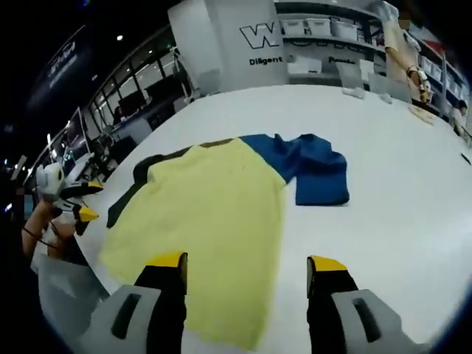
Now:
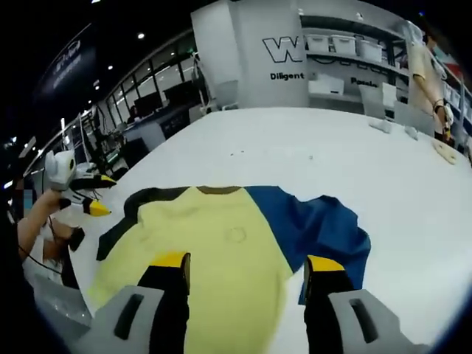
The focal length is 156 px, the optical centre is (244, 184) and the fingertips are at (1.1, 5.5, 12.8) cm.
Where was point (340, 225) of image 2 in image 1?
[317, 150]
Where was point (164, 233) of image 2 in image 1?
[174, 181]
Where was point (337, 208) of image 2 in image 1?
[314, 140]
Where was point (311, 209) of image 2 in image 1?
[294, 144]
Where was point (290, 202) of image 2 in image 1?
[277, 141]
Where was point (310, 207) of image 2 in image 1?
[292, 143]
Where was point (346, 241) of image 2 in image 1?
[323, 157]
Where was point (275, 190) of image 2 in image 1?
[263, 136]
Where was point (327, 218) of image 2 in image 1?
[305, 145]
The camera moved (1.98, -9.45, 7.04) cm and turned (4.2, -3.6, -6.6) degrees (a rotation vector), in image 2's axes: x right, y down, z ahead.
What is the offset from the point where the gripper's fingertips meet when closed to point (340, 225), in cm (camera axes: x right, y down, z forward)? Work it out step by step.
Same point in image 1: (317, 150)
Lens distortion: too large to triangulate
Estimated depth ≈ 19.6 cm
Right of the camera ≈ 14.2 cm
Down from the camera ≈ 6.1 cm
From the fingertips = (right, down, depth) - fingertips = (14.2, 6.1, 19.6) - (1.1, 5.5, 12.8) = (13.1, 0.6, 6.8) cm
Between the fingers? no
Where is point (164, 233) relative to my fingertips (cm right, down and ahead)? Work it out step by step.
Same point in image 1: (174, 181)
Lens distortion: too large to triangulate
Estimated depth ≈ 26.2 cm
Right of the camera ≈ -15.5 cm
Down from the camera ≈ 9.4 cm
From the fingertips = (right, down, depth) - fingertips = (-15.5, 9.4, 26.2) - (1.1, 5.5, 12.8) = (-16.6, 3.9, 13.4) cm
Between the fingers? no
